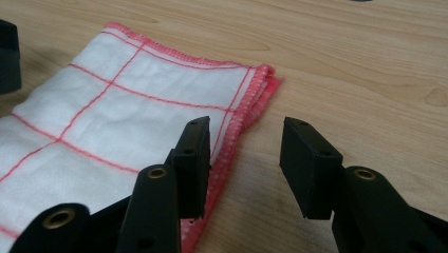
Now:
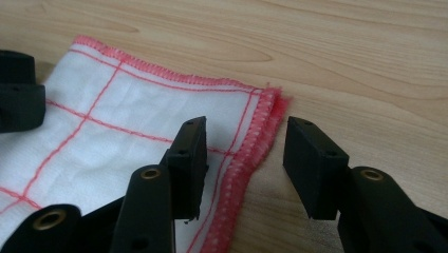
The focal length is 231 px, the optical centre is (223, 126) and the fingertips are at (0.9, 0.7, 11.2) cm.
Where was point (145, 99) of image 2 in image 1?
[162, 73]
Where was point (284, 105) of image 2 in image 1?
[277, 83]
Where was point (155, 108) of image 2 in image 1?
[170, 79]
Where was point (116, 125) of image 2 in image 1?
[137, 91]
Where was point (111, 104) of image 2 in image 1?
[133, 75]
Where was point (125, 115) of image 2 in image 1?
[144, 83]
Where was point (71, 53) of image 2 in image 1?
[102, 34]
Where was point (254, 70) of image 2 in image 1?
[254, 56]
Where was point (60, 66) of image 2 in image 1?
[92, 43]
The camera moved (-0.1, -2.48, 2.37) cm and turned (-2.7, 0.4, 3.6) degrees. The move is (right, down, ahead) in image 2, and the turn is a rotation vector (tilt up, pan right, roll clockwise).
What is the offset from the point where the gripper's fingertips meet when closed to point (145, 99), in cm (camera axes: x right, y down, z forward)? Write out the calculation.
Match in image 1: (162, 73)
Lens distortion: small
Corrected for the turn = (162, 73) rotated by (2.7, -0.4, -3.6) degrees = (156, 65)
Disparity in y = 65 - 99 = -34 px
Pixels from centre = 65 - 126 = -61 px
Depth = (focal length * move down - pixels from centre * move ahead) / disparity = (231 * (-2.48) - (-61) * 2.37) / (-34) = (-572.88 - (-144.57)) / (-34) = -428.31 / (-34) = 12.6 cm
Right of the camera = (x - centre x) * depth / focal length = (145 - 223) * 12.6 / 231 = -4.3 cm
Down from the camera = (y - centre y) * depth / focal length = (99 - 126) * 12.6 / 231 = -1.5 cm
Offset = (right, down, depth) - fingertips = (-4.3, -1.5, 12.6) - (0.9, 0.7, 11.2) = (-5.2, -2.2, 1.4) cm
Between the fingers? no
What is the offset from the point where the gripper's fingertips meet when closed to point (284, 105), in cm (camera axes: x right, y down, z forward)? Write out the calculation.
Match in image 1: (277, 83)
Lens distortion: small
Corrected for the turn = (277, 83) rotated by (2.7, -0.4, -3.6) degrees = (273, 68)
Disparity in y = 68 - 105 = -37 px
Pixels from centre = 68 - 126 = -58 px
Depth = (focal length * move down - pixels from centre * move ahead) / disparity = (231 * (-2.48) - (-58) * 2.37) / (-37) = (-572.88 - (-137.46)) / (-37) = -435.42 / (-37) = 11.8 cm
Right of the camera = (x - centre x) * depth / focal length = (284 - 223) * 11.8 / 231 = 3.1 cm
Down from the camera = (y - centre y) * depth / focal length = (105 - 126) * 11.8 / 231 = -1.1 cm
Offset = (right, down, depth) - fingertips = (3.1, -1.1, 11.8) - (0.9, 0.7, 11.2) = (2.2, -1.8, 0.6) cm
Between the fingers? maybe
